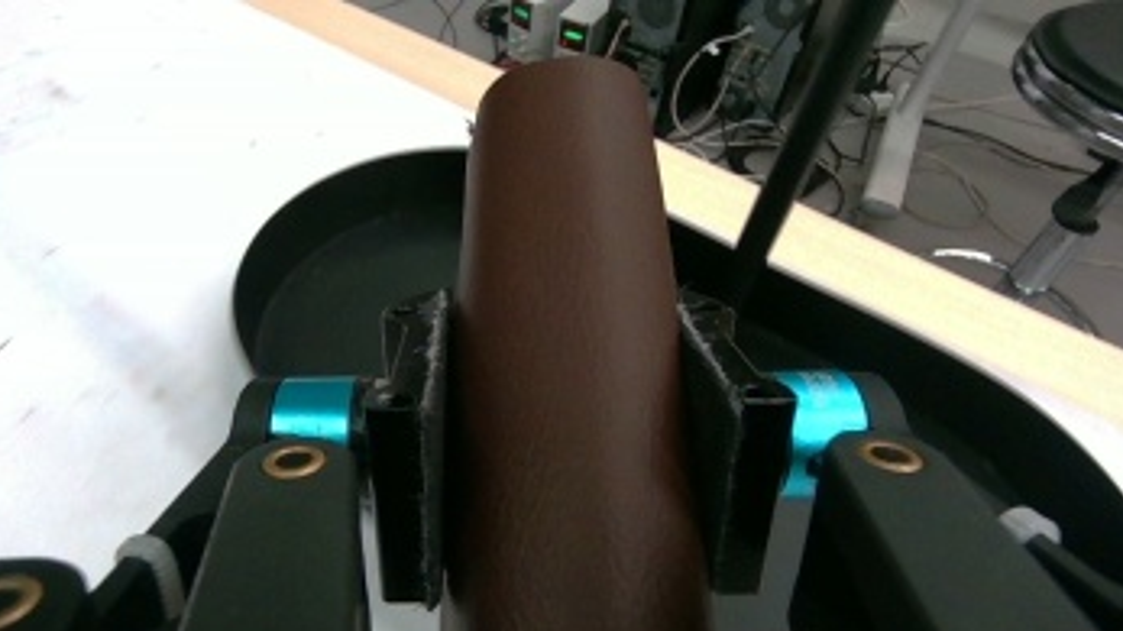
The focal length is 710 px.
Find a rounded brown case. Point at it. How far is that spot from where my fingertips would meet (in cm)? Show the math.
Where the fingertips would meet: pixel (549, 428), depth: about 11.2 cm
Rounded brown case: pixel (571, 422), depth: about 8.9 cm
Ahead = object depth - fingertip depth = 8.9 - 11.2 = -2.3 cm
Right of the fingertips: about 0.1 cm
Down from the fingertips: about -0.2 cm
Straight-line distance = sqrt(ahead^2 + right^2 + down^2) = sqrt((-2.3)^2 + 0.1^2 + (-0.2)^2) = 2.3 cm
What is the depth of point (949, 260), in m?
1.282
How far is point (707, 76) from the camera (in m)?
1.465
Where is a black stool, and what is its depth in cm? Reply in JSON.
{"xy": [1114, 63], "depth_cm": 70.5}
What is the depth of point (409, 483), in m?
0.082
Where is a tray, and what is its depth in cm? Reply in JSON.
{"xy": [328, 257], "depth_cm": 28.3}
